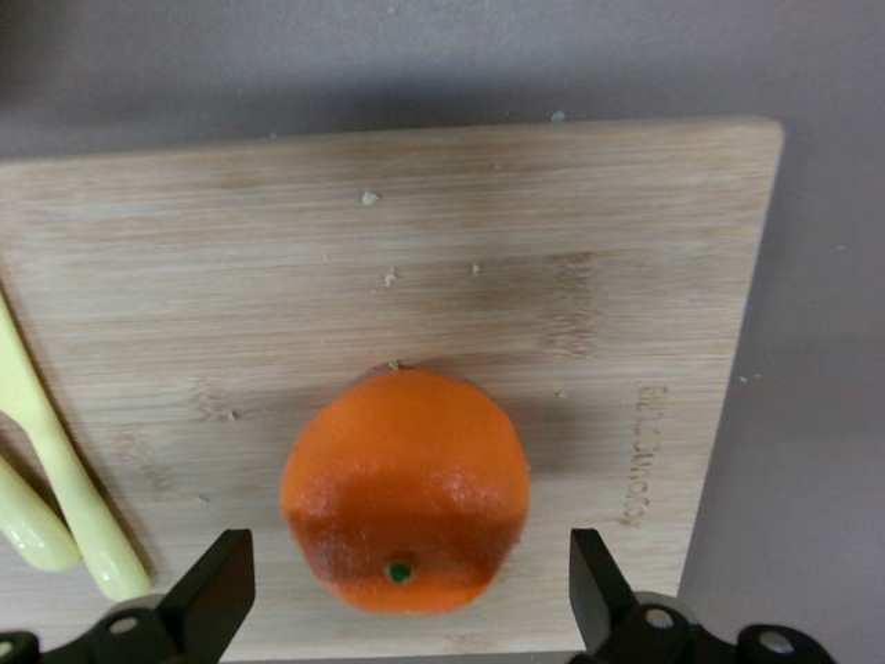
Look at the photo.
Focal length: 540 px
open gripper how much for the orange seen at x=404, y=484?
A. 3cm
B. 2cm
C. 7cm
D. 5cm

C. 7cm

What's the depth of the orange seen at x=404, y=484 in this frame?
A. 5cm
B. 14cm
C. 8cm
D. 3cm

B. 14cm

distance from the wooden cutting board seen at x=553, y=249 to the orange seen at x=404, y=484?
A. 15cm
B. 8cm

B. 8cm

